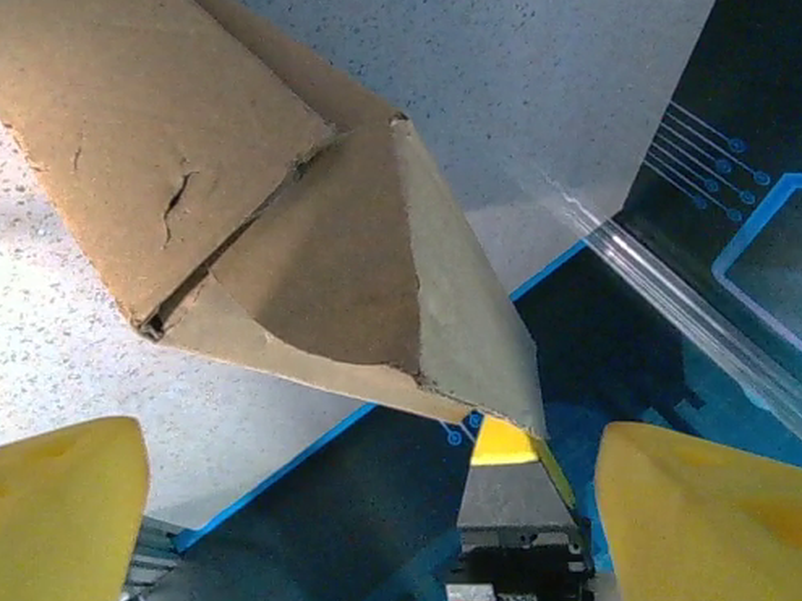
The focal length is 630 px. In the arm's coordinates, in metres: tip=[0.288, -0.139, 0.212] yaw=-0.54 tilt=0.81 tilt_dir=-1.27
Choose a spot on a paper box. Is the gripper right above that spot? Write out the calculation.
Paper box: pixel (167, 143)
Where the gripper would land: (210, 241)
Error right in the picture ≈ 0.004 m
Error up in the picture ≈ 0.003 m
Picture right, in the arm's axes = (cos(yaw), sin(yaw)) = (cos(-0.54), sin(-0.54)) = (0.858, -0.514)
Picture up, in the arm's axes = (-sin(yaw), cos(yaw)) = (0.514, 0.858)
Move = error right * picture right + error up * picture up = 0.004 * (0.858, -0.514) + 0.003 * (0.514, 0.858) = (0.005, 0.001) m
Target = tip + move = (0.288, -0.139) + (0.005, 0.001) = (0.293, -0.138) m
Distance to move = sqrt(0.005^2 + 0.001^2) = 0.005 m
Lined up (within 0.02 m)? 0.005 < 0.02, so yes
